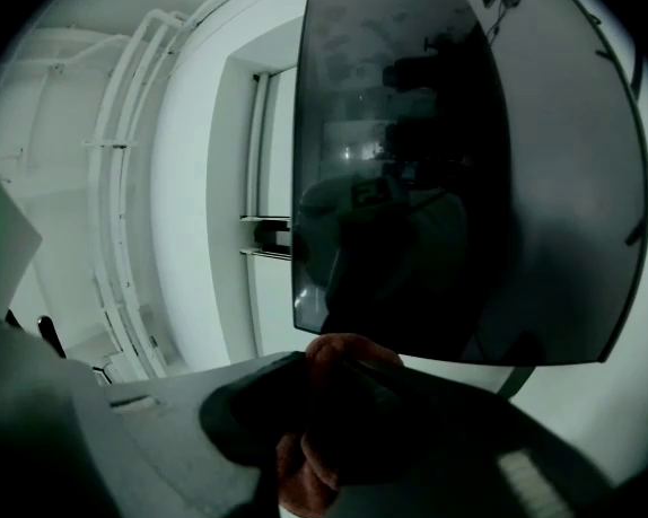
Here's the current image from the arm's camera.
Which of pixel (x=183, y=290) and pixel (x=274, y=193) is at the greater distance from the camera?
Pixel (x=183, y=290).
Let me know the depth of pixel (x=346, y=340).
About 0.097 m.
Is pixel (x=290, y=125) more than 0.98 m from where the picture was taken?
No.
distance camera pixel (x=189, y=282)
About 0.732 m.
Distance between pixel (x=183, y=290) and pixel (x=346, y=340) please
About 1.086 m.
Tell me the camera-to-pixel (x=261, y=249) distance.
About 0.730 m.
